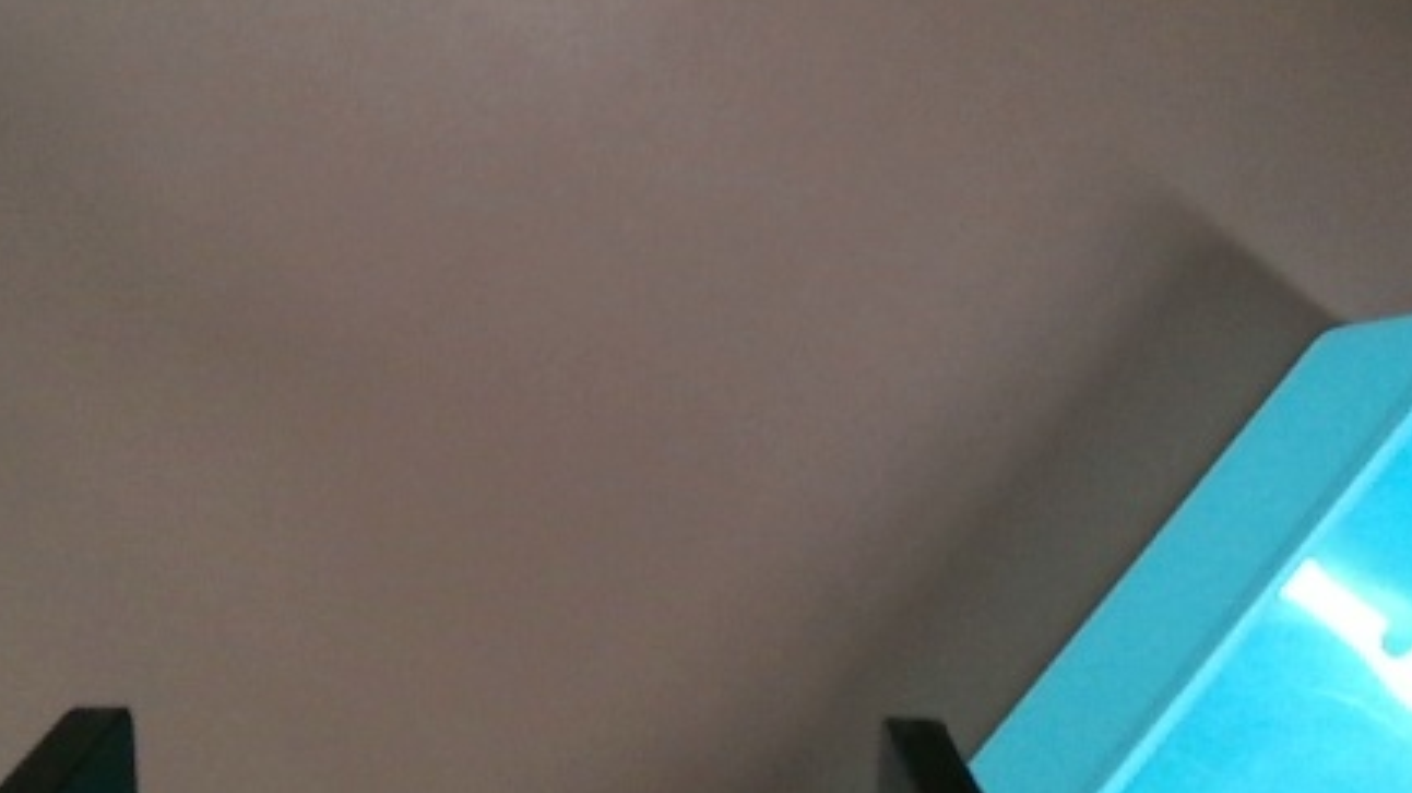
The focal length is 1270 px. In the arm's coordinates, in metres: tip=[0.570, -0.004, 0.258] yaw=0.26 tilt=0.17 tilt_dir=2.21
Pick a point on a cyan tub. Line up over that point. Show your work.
Cyan tub: pixel (1253, 676)
Going straight down, the gripper lands at: (610, 498)
Gap right in the image: about 0.204 m
Gap up in the image: about -0.058 m
Image right, in the arm's axes = (cos(yaw), sin(yaw)) = (cos(0.26), sin(0.26)) = (0.966, 0.257)
Image up, in the arm's axes = (-sin(yaw), cos(yaw)) = (-0.257, 0.966)
Move = gap right * image right + gap up * image up = 0.204 * (0.966, 0.257) + (-0.058) * (-0.257, 0.966) = (0.212, -0.004) m
Goal = tip + move = (0.570, -0.004) + (0.212, -0.004) = (0.782, -0.008) m
Length of the move = sqrt(0.212^2 + (-0.004)^2) = 0.212 m
Lined up before the move (within 0.02 m)? 0.212 >= 0.02, so no
